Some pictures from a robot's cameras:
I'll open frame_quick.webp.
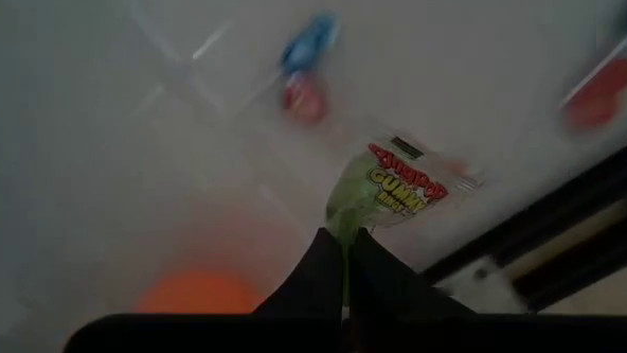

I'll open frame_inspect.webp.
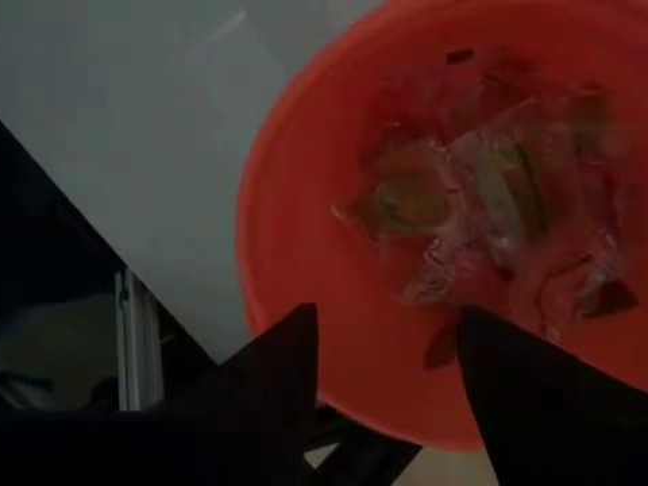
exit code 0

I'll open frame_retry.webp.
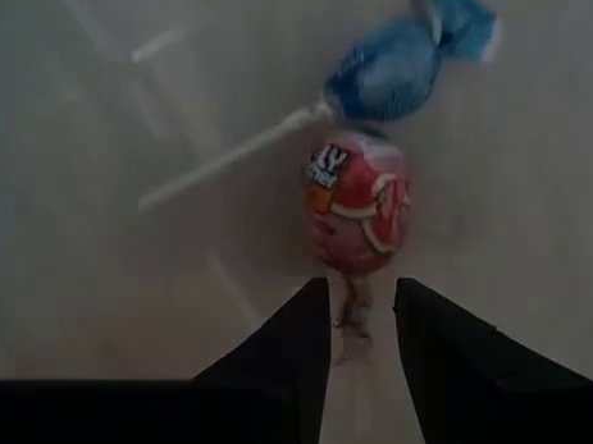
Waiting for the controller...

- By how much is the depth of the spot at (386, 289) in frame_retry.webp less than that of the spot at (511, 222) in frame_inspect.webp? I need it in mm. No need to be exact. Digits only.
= 42
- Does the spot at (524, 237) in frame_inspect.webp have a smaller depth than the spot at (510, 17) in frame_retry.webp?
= no
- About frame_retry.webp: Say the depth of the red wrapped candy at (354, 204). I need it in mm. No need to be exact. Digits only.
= 90
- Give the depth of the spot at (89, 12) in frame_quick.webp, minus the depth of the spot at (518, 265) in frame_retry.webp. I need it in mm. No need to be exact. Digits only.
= 92
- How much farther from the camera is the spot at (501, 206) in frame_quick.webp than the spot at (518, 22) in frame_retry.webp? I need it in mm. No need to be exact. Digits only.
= 150
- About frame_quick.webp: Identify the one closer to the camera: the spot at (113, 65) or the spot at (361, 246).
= spot at (361, 246)
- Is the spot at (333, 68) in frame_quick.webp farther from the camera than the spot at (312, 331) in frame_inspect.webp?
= yes
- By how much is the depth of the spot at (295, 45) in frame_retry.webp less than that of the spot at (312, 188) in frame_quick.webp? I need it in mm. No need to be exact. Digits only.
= 146
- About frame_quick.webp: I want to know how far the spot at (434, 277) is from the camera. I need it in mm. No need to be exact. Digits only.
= 259
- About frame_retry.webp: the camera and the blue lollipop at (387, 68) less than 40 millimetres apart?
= no
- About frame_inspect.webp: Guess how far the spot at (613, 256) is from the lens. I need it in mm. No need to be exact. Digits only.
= 149
